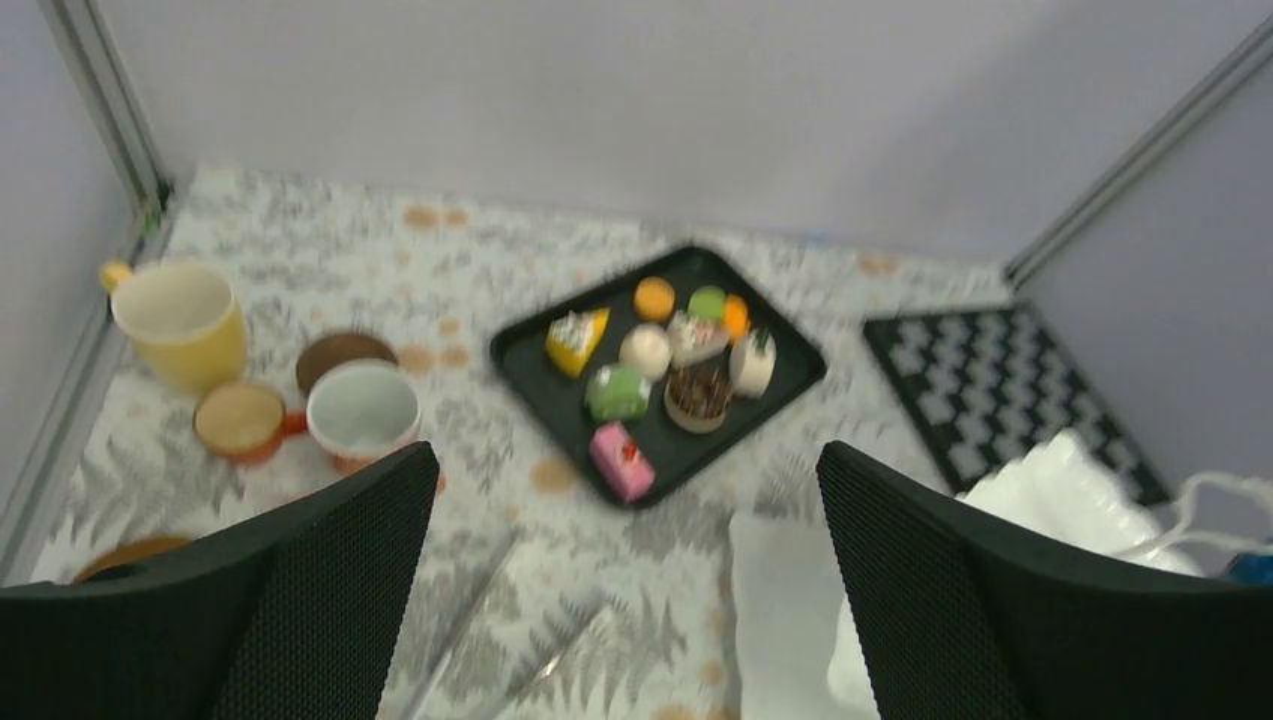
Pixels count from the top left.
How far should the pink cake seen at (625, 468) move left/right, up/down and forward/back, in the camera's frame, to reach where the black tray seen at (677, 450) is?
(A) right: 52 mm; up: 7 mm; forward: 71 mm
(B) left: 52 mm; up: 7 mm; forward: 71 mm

(A) right: 52 mm; up: 7 mm; forward: 71 mm

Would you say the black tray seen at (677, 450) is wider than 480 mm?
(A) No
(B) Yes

(A) No

